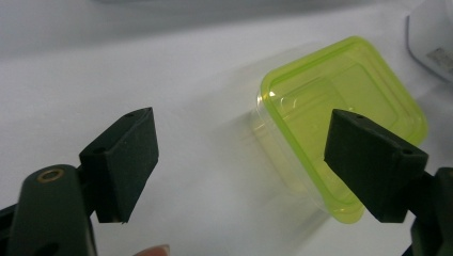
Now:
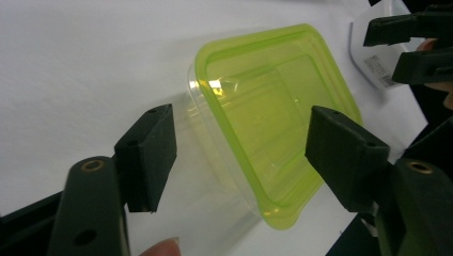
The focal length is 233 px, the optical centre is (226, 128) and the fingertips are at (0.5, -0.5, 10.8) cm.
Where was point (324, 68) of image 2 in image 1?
[378, 74]
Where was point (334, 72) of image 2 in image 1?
[389, 76]
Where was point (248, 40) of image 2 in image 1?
[303, 62]
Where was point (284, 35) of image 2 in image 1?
[335, 51]
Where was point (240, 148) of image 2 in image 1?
[306, 155]
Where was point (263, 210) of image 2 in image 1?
[330, 207]
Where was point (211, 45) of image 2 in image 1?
[273, 72]
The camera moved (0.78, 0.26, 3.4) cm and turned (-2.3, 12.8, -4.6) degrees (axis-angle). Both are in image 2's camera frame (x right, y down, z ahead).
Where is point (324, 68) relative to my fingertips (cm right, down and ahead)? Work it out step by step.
Match in image 1: (378, 74)
Lens distortion: small, but the parallax is too slight for a reliable depth
Depth by eye ~ 20.4 cm
Right of the camera = (x - centre x) * depth / focal length = (324 - 226) * 20.4 / 233 = 8.6 cm
Down from the camera = (y - centre y) * depth / focal length = (68 - 128) * 20.4 / 233 = -5.3 cm
From the fingertips = (right, down, depth) - fingertips = (8.6, -5.3, 20.4) - (0.5, -0.5, 10.8) = (8.1, -4.8, 9.6) cm
Between the fingers? no
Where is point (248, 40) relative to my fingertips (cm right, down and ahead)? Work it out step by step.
Match in image 1: (303, 62)
Lens distortion: small
Without the rotation = (303, 62) rotated by (2.3, -12.8, 4.6) degrees = (254, 59)
Disparity in y = 59 - 40 = 19 px
Pixels from centre = 59 - 128 = -69 px
Depth = (focal length * move down - pixels from centre * move ahead) / disparity = (233 * 0.26 - (-69) * 3.4) / 19 = (60.58 - (-234.6)) / 19 = 295.18 / 19 = 15.5 cm
Right of the camera = (x - centre x) * depth / focal length = (248 - 226) * 15.5 / 233 = 1.5 cm
Down from the camera = (y - centre y) * depth / focal length = (40 - 128) * 15.5 / 233 = -5.9 cm
From the fingertips = (right, down, depth) - fingertips = (1.5, -5.9, 15.5) - (0.5, -0.5, 10.8) = (1.0, -5.4, 4.7) cm
Between the fingers? no
